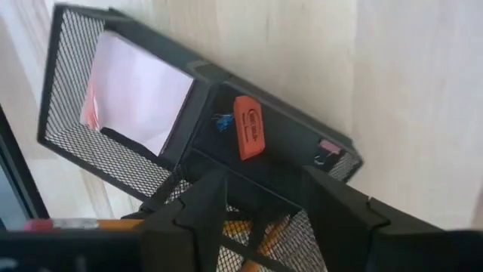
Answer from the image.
width of the flat orange-red eraser at pixel x=250, y=137 in scene ... 20mm
the flat orange-red eraser at pixel x=250, y=137 depth (from camera) ... 181mm
